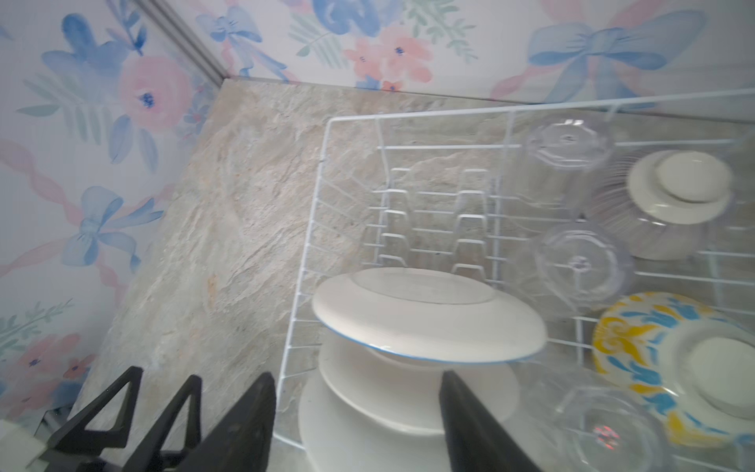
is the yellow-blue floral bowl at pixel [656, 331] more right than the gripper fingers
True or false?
true
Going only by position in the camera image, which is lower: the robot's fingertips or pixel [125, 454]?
pixel [125, 454]
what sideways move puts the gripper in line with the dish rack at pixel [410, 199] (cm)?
8.3 right
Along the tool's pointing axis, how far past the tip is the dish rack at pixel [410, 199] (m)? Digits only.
0.313
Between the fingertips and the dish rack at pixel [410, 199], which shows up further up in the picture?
the dish rack at pixel [410, 199]
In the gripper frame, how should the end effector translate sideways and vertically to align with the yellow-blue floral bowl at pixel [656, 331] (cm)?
26.4 right and 8.6 down
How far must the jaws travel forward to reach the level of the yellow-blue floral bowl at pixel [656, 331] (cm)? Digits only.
10.7
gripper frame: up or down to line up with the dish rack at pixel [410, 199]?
down
